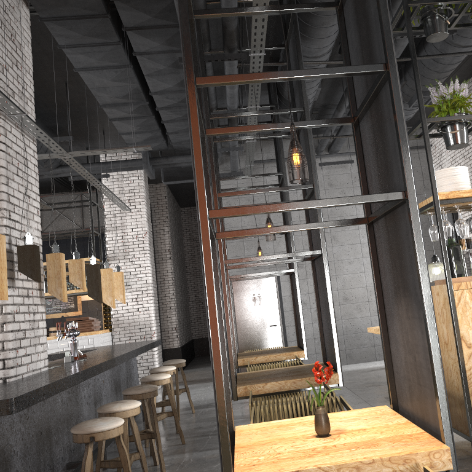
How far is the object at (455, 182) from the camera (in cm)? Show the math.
Opposite edges: (436, 184), (470, 182)
Real size ≈ 31.4 cm
Size in pixels = √((470 - 436)² + (184 - 182)²) = 34 px
Focal length ≈ 540 px
Depth = focal length × real size / size in pixels = 540 × 31.4 / 34 = 498.7 cm
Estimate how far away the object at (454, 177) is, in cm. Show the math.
Opposite edges: (435, 177), (469, 177)
Real size ≈ 31.8 cm
Size in pixels = 469 - 435 = 34 px
Depth = focal length × real size / size in pixels = 540 × 31.8 / 34 = 505.1 cm
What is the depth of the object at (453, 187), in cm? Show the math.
Opposite edges: (436, 187), (471, 187)
Real size ≈ 31.7 cm
Size in pixels = 471 - 436 = 35 px
Depth = focal length × real size / size in pixels = 540 × 31.7 / 35 = 489.1 cm
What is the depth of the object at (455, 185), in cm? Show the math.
Opposite edges: (436, 186), (470, 185)
Real size ≈ 31.8 cm
Size in pixels = √((470 - 436)² + (186 - 185)²) = 34 px
Depth = focal length × real size / size in pixels = 540 × 31.8 / 34 = 505.1 cm
